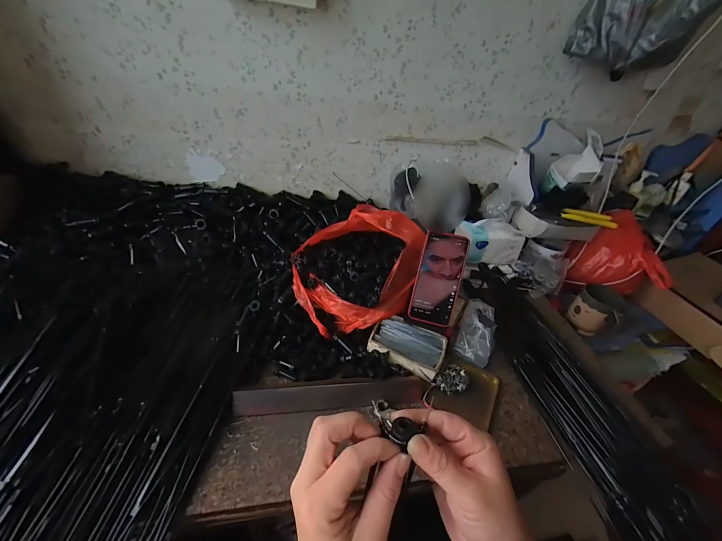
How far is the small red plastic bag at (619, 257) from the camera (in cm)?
79.4
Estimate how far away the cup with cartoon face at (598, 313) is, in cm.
74.1
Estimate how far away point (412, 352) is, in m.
0.548
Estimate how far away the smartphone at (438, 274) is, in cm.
55.8
